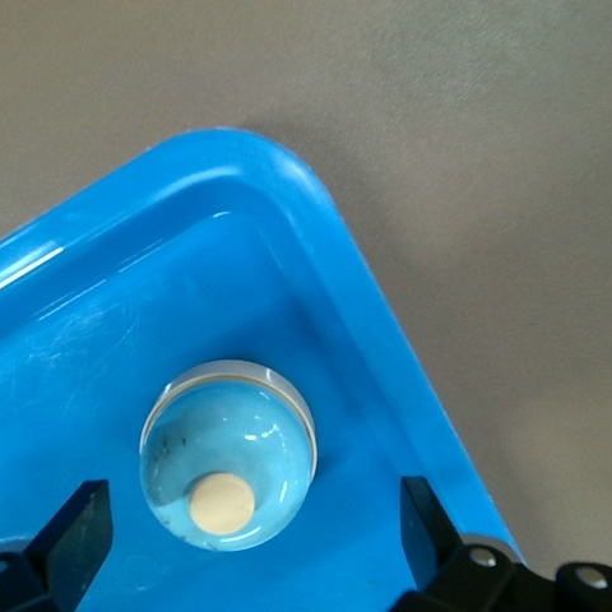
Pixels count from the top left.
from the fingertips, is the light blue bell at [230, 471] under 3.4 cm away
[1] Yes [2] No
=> 1
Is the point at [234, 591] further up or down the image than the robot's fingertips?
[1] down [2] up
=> 1
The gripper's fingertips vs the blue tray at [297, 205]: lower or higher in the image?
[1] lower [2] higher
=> 1
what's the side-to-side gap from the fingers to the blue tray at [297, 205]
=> right 1.4 cm
